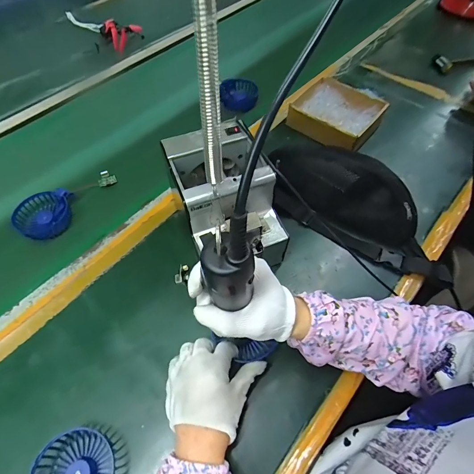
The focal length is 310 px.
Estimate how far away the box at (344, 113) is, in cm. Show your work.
Edge pixels: (297, 98), (374, 132)
Real span: about 17.4 cm
Span in the image = sqrt((374 - 297)^2 + (132 - 98)^2) = 84 px
Depth = focal length * real span / span in the image = 310 * 17.4 / 84 = 64.2 cm
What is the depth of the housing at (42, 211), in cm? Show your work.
Edge pixels: (11, 216), (72, 215)
Real span: about 10.6 cm
Span in the image = sqrt((72 - 11)^2 + (216 - 215)^2) = 61 px
Depth = focal length * real span / span in the image = 310 * 10.6 / 61 = 53.9 cm
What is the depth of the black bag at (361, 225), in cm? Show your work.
Edge pixels: (276, 179), (452, 280)
Real span: about 33.5 cm
Span in the image = sqrt((452 - 276)^2 + (280 - 179)^2) = 203 px
Depth = focal length * real span / span in the image = 310 * 33.5 / 203 = 51.2 cm
